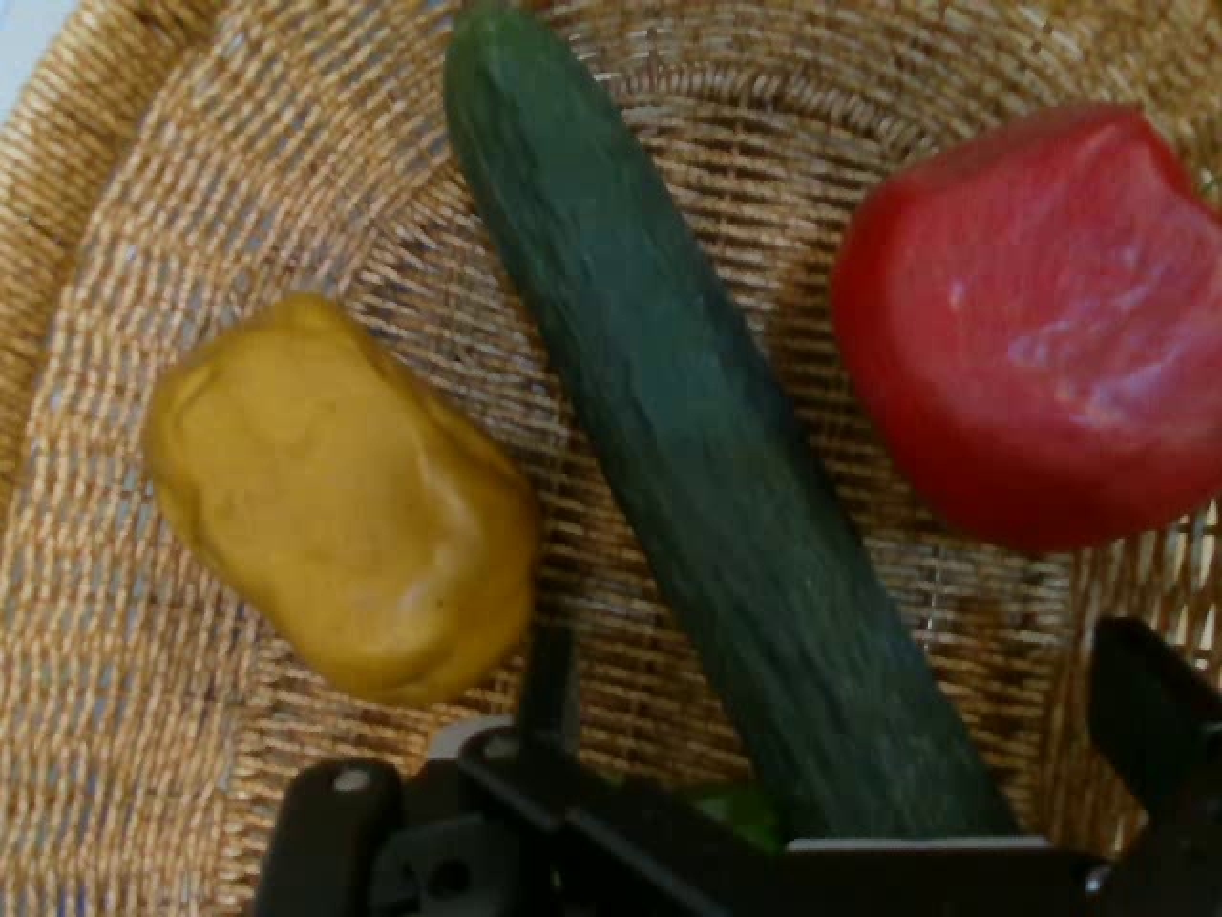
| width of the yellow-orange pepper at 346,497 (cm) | 5.3 |
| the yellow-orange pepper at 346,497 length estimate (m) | 0.089 |
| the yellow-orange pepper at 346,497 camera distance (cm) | 22.0 |
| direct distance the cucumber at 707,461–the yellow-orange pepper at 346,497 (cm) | 6.9 |
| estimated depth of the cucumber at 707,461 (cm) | 21.1 |
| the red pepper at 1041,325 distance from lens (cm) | 18.6 |
